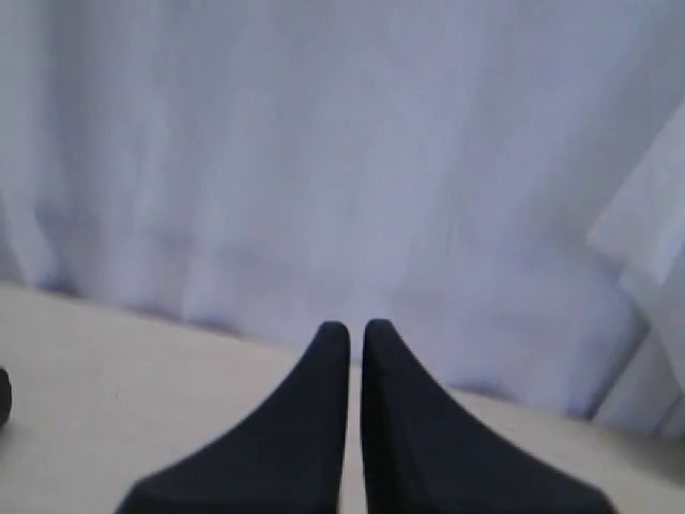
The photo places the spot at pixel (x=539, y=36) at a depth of fifty centimetres.
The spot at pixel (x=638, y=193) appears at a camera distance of fifty-five centimetres.
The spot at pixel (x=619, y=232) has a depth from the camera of fifty-seven centimetres.
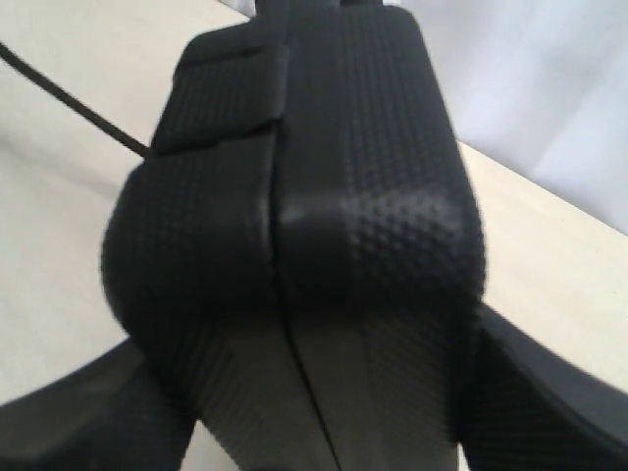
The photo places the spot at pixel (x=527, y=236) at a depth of thirty-nine centimetres.
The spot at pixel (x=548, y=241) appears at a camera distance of thirty-nine centimetres.
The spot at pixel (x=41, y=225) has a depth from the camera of thirty centimetres.
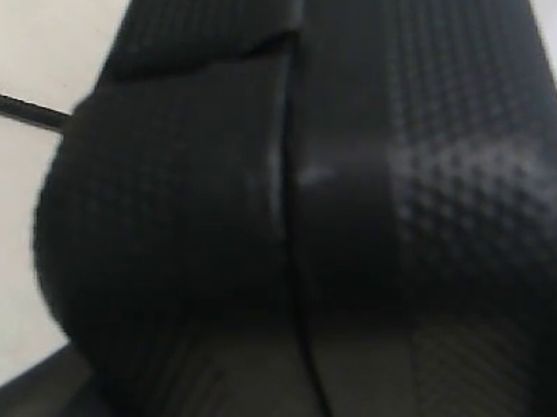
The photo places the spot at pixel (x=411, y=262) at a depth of six centimetres.
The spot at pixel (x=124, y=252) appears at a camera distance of six centimetres.
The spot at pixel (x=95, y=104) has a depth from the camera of seven centimetres.
